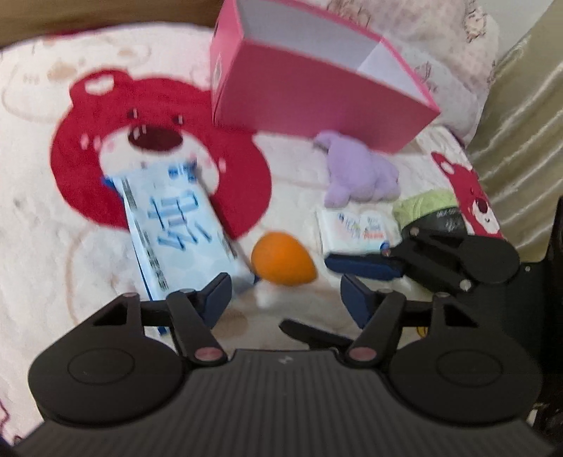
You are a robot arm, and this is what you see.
Are the camera and the surface at (451,258) separated by more than 30 centimetres? -> no
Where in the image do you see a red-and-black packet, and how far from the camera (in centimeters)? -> The camera can't see the red-and-black packet from here.
Give the pixel coordinates of the pale blue tissue pack. -> (179,225)
camera to the lilac plush toy distance pls -> I'd estimate 27.1 centimetres.
